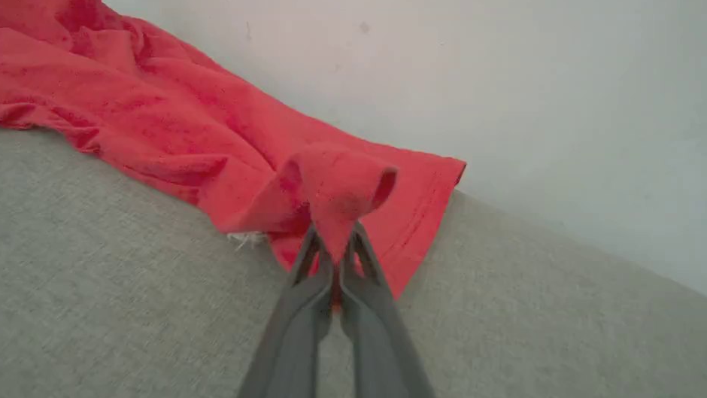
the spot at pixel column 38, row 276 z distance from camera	0.138 meters.
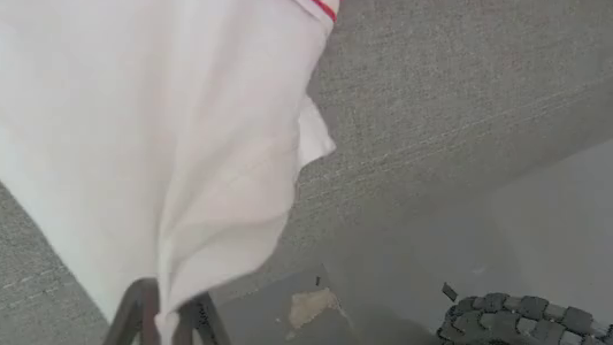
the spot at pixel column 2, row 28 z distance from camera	0.155 meters.
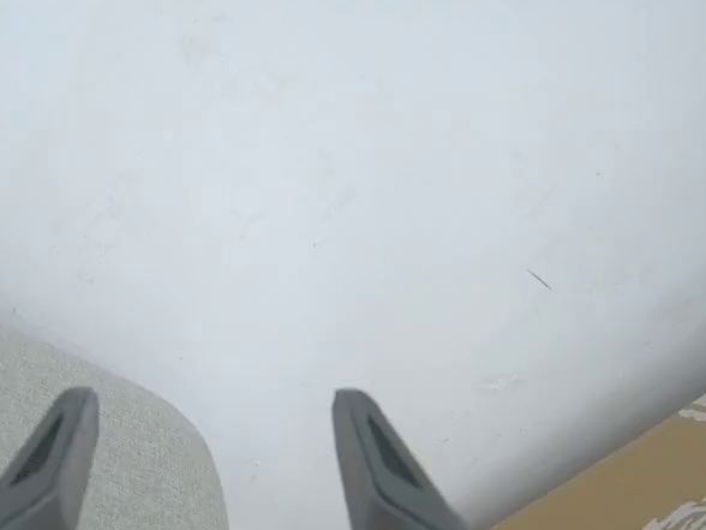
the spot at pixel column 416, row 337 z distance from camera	0.627 meters.
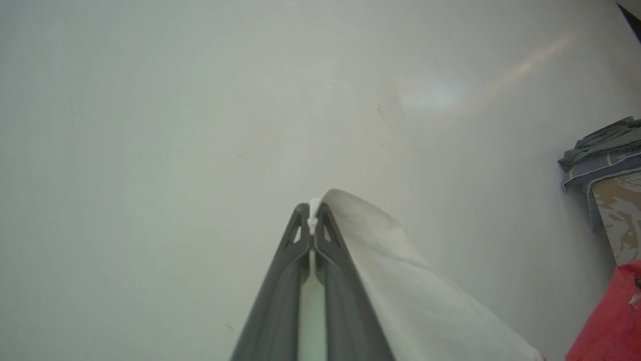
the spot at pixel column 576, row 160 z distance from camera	0.803 meters.
